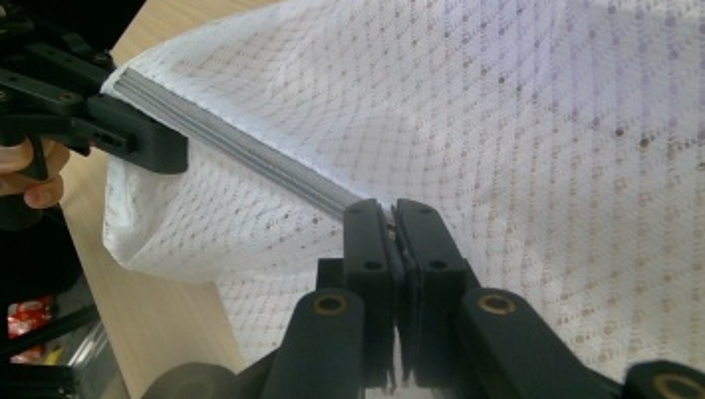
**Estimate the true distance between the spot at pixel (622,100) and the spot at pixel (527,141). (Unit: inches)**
about 1.2 inches

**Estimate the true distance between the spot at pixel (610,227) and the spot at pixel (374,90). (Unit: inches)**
about 4.5 inches

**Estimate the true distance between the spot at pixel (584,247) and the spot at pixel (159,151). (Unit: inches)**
about 5.7 inches

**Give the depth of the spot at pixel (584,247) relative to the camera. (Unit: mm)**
about 136 millimeters

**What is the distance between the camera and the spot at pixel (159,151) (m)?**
about 0.150 meters

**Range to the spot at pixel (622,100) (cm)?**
about 13.5 centimeters

